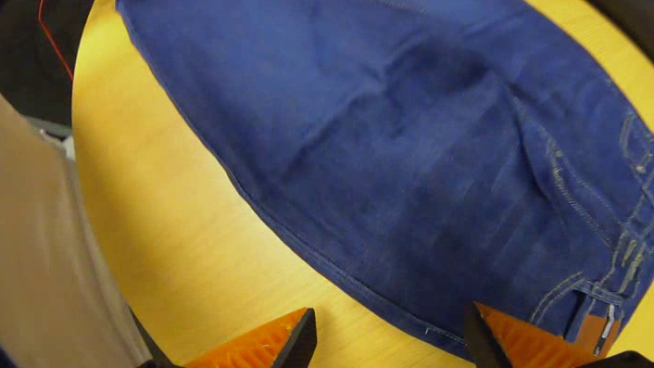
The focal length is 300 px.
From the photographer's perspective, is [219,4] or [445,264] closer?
[445,264]

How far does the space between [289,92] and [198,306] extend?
0.190m

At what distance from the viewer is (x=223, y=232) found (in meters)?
0.199

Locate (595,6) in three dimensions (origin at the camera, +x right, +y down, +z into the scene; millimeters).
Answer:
(419, -356, 251)

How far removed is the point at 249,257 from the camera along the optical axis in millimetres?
194

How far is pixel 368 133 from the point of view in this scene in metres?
0.204

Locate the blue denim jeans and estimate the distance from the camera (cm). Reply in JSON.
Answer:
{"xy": [408, 124], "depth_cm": 20.4}

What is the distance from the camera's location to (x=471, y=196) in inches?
7.44

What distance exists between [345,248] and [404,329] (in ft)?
0.246

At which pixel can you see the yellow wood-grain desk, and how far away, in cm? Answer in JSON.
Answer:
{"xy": [186, 235], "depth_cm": 20.0}

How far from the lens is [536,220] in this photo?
0.179 meters

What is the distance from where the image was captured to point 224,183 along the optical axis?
207mm

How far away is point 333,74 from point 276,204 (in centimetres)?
11.7

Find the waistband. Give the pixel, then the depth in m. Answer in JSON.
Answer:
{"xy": [645, 217], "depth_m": 0.159}

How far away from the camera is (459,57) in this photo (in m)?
0.209

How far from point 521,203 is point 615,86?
0.244 m

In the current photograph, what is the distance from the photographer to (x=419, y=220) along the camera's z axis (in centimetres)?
18.9

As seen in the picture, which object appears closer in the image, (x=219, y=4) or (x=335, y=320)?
(x=335, y=320)

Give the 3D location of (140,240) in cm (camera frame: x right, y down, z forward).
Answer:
(-15.4, 4.9, 20.2)
